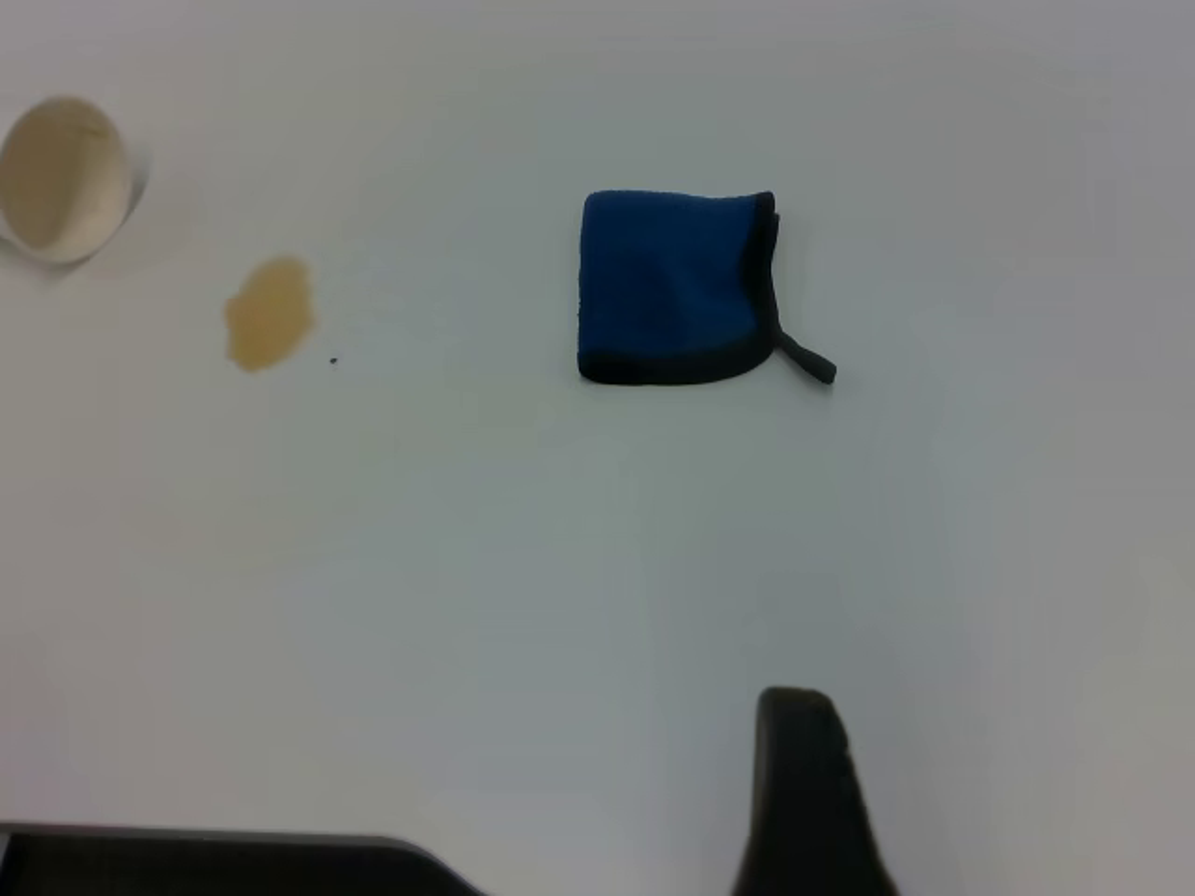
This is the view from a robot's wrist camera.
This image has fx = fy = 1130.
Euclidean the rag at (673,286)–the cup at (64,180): 34.6 centimeters.
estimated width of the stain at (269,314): 4.8 centimeters.
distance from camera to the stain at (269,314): 61.7 centimeters.
